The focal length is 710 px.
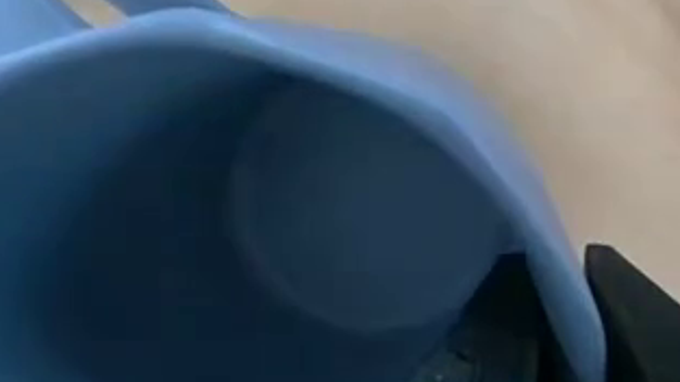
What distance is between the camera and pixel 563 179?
192 mm

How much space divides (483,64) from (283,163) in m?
0.069

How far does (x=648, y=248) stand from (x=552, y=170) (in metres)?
0.037

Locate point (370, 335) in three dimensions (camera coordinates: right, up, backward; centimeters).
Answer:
(0.7, -3.2, -15.7)

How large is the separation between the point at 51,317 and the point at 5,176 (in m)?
0.027

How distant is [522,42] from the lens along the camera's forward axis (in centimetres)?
18.9

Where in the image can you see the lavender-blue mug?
[192,220]

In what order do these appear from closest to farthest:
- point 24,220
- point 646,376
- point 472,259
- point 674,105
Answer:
point 646,376 < point 24,220 < point 472,259 < point 674,105

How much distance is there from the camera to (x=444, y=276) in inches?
6.01

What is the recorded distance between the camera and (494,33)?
7.45 inches

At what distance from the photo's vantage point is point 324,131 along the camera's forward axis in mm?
152

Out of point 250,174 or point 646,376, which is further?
point 250,174

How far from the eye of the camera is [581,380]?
76 mm

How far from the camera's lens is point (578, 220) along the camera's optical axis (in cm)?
19.3

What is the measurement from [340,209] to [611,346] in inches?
3.45

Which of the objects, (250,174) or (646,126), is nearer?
(250,174)

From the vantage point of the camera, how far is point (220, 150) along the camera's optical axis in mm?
151

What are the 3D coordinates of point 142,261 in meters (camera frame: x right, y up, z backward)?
(-0.035, -0.013, -0.137)
